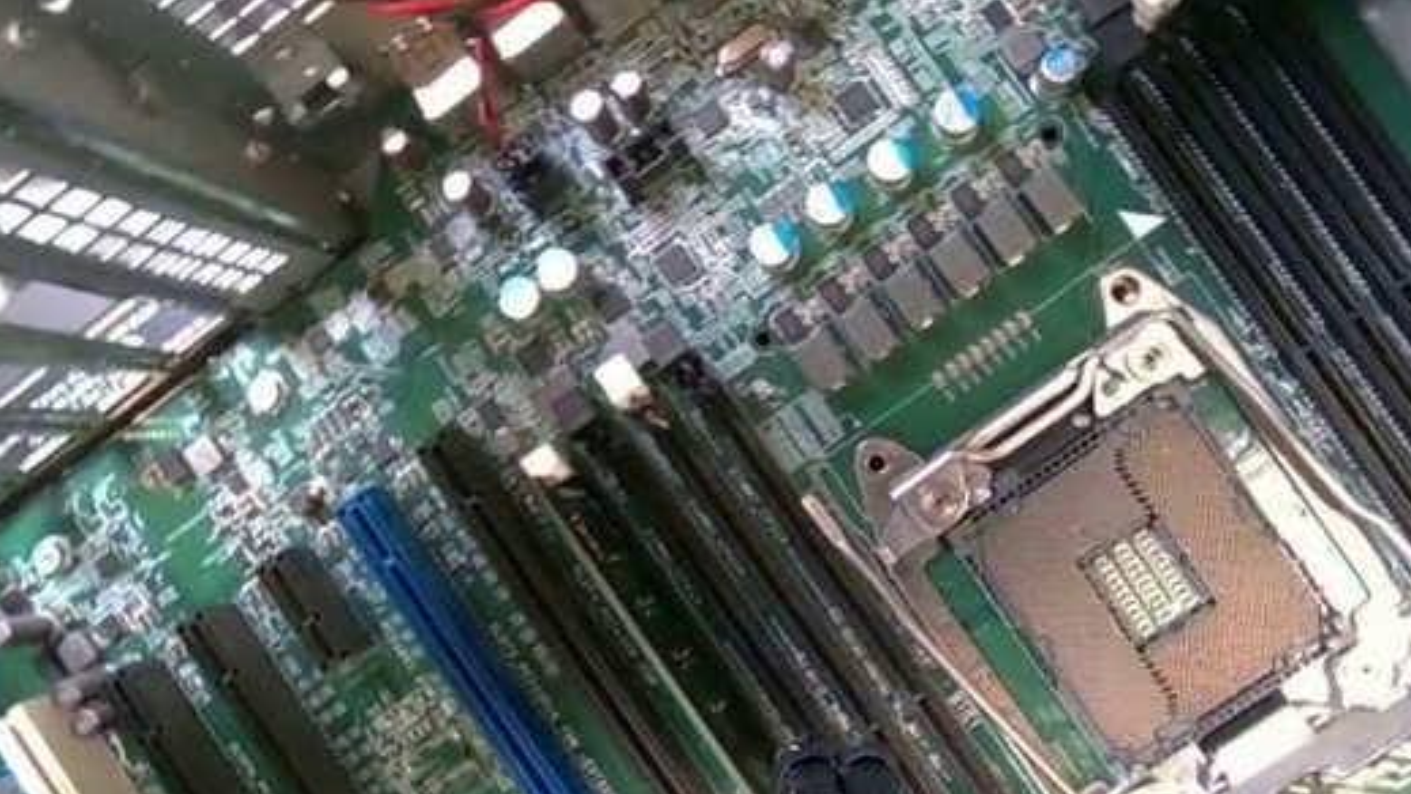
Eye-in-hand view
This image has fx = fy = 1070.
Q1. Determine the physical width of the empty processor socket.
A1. About 4.8 cm

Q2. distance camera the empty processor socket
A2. About 20.1 cm

